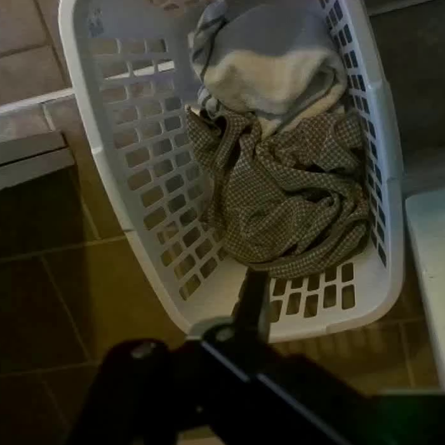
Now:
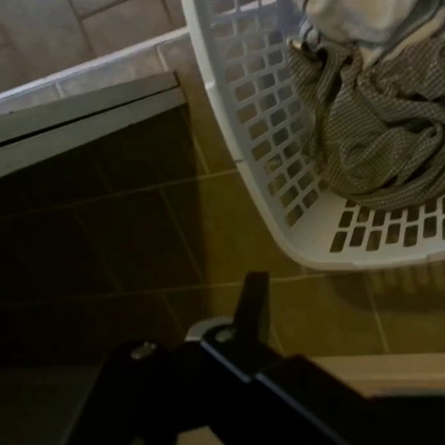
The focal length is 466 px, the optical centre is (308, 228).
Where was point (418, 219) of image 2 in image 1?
[318, 288]
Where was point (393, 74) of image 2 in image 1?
[291, 145]
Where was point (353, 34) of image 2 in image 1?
[251, 104]
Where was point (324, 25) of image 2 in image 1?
[222, 94]
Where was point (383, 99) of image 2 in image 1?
[281, 168]
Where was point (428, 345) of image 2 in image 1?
hidden
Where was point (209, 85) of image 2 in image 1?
[96, 148]
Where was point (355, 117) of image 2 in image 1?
[254, 185]
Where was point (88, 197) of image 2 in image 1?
out of view
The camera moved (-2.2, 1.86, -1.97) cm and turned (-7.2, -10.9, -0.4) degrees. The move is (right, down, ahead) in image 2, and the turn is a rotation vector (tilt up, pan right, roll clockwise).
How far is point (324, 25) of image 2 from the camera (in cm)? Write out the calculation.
Match in image 1: (222, 94)
Lens distortion: small
With the camera's turn undone = (222, 94) rotated by (7.2, 10.9, 0.4) degrees = (311, 30)
Disparity in x = 311 - 324 = -13 px
Pixels from centre = 311 - 308 = 3 px
Depth = (focal length · move right - pixels from centre · move ahead) / disparity = (466 · (-2.2) - 3 · (-1.97)) / (-13) = (-1025.2 - (-5.91)) / (-13) = -1019.29 / (-13) = 78.4 cm
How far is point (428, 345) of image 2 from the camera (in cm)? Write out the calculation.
Match in image 1: hidden, so can't triangulate
Depth by eye ≈ 115.8 cm
